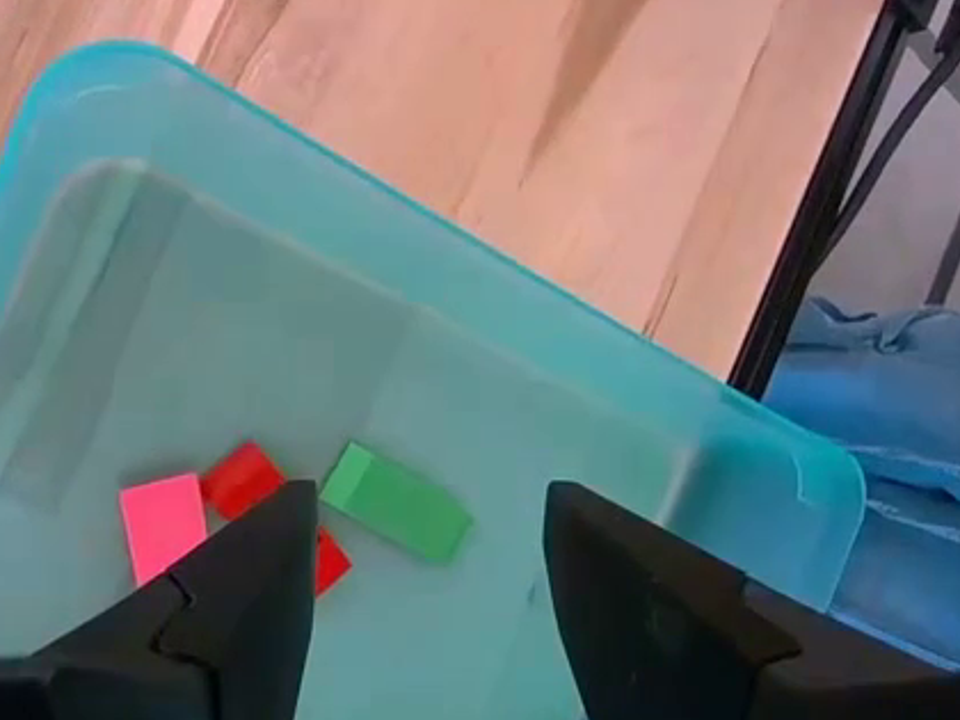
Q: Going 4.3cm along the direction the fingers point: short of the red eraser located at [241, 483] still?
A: Yes.
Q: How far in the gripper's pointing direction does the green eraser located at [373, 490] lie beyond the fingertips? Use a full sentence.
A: Moving straight along its axis, the tool tip reaches the level of the green eraser located at [373, 490] after 11.0cm.
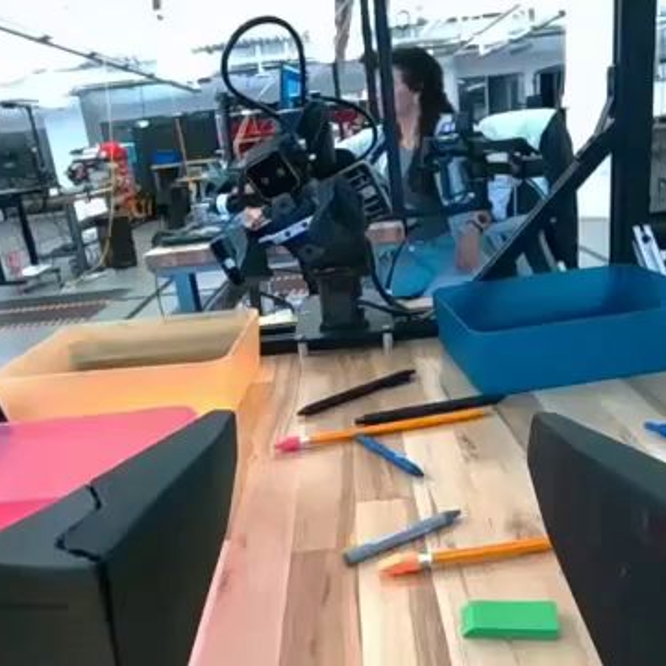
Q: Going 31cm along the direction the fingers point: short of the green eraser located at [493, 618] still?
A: No.
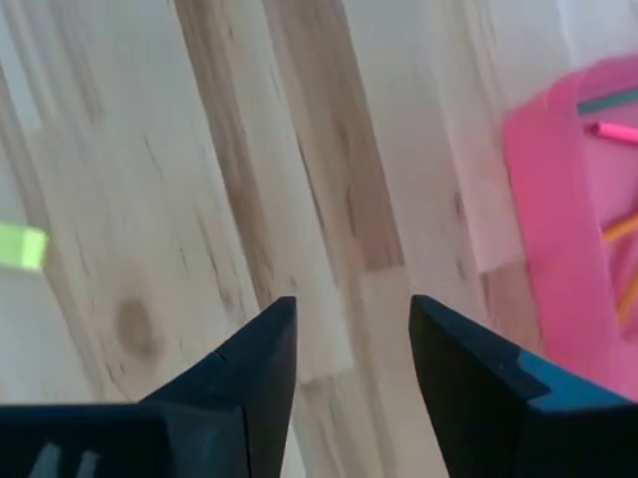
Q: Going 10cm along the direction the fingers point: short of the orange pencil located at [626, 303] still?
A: Yes.
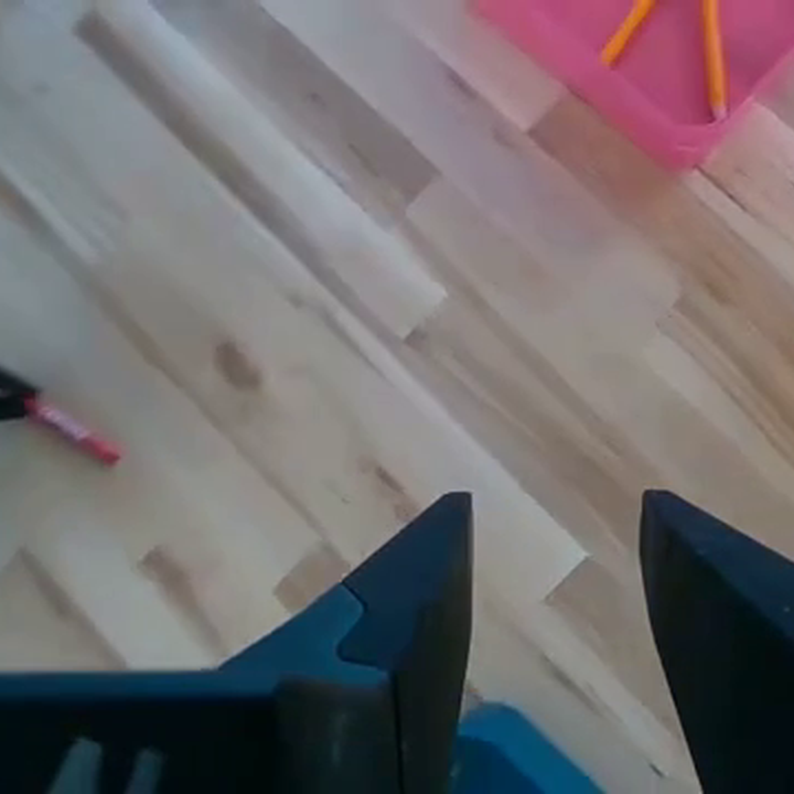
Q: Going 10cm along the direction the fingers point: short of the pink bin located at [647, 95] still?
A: Yes.
